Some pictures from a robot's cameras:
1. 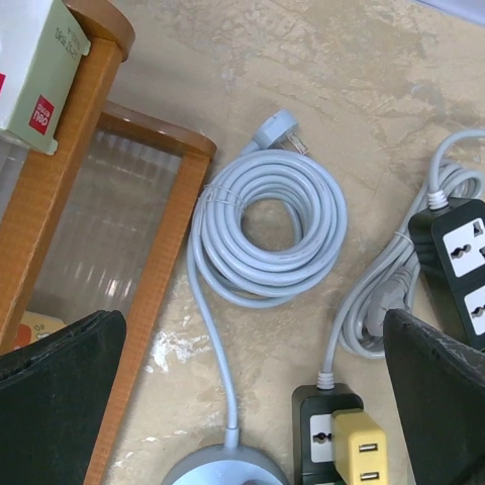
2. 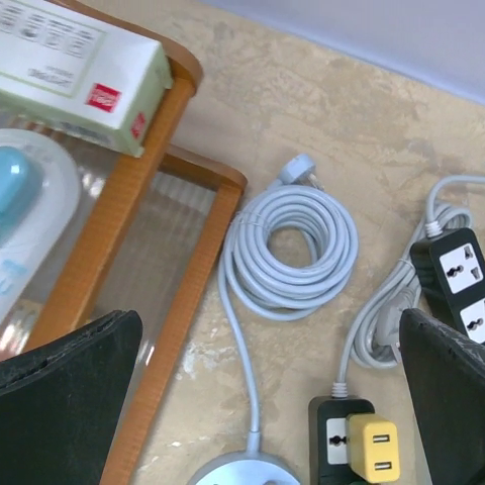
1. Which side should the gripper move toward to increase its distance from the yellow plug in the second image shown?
Left
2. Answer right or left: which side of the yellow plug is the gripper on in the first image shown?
Left
